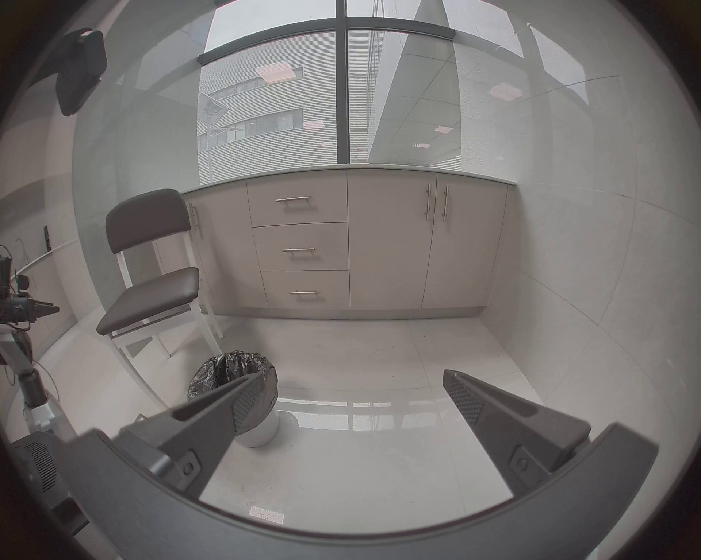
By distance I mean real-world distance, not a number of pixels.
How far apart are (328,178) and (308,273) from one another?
44.0 cm

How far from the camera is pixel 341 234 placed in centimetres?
81.2

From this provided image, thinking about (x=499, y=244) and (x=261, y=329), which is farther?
(x=261, y=329)

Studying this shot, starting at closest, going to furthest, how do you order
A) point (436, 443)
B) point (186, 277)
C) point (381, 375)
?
1. point (436, 443)
2. point (186, 277)
3. point (381, 375)

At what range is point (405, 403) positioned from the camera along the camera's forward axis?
604 millimetres

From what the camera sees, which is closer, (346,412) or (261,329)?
(346,412)

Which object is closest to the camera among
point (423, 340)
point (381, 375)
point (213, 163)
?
point (381, 375)

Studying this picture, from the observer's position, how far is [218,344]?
0.867 m

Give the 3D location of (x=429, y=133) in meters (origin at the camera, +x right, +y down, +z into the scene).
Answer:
(0.494, -0.921, 0.950)

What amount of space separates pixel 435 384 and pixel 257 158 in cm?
166.0

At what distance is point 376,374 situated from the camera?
0.733 m

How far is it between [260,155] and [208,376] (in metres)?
1.327

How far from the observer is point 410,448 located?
0.453 meters

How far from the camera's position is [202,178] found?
3.763 feet

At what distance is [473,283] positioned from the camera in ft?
2.911

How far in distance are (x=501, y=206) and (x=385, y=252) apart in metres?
0.610

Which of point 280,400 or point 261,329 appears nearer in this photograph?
point 280,400

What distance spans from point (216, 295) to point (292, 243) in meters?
0.610

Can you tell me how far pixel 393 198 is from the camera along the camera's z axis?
0.736 metres

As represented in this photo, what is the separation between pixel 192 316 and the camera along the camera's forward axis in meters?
0.488

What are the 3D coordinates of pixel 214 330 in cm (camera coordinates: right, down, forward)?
(-81.8, 30.1, 96.4)

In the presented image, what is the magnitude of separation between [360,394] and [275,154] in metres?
1.460

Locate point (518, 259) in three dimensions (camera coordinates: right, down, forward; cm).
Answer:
(78.2, -9.6, 69.5)
